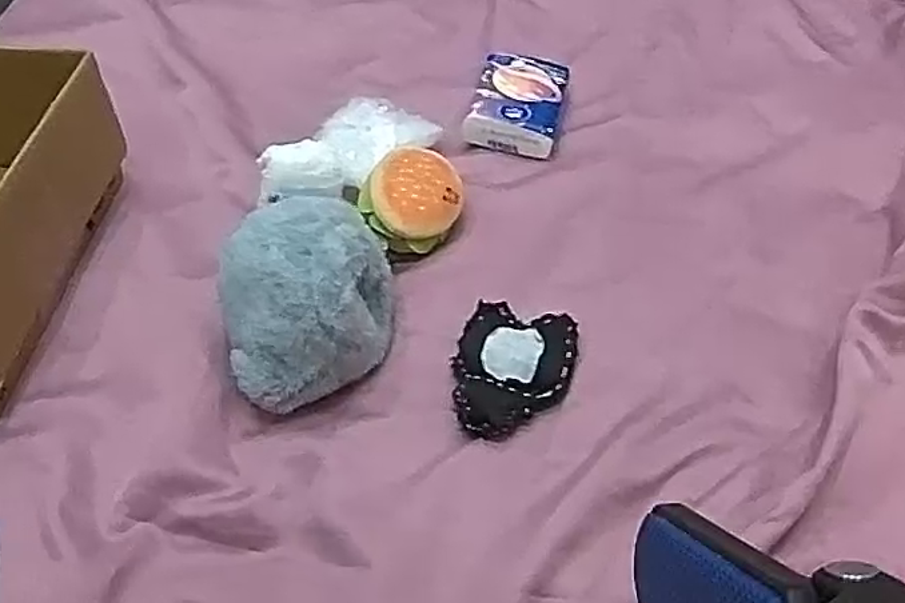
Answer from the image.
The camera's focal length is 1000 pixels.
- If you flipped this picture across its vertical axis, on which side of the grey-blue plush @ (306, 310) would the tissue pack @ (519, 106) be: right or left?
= left
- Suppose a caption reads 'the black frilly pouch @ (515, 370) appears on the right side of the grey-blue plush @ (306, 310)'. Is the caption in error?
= no
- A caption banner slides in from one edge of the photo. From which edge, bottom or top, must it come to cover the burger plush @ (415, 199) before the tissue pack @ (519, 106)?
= bottom
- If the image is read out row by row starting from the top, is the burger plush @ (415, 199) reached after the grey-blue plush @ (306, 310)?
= no
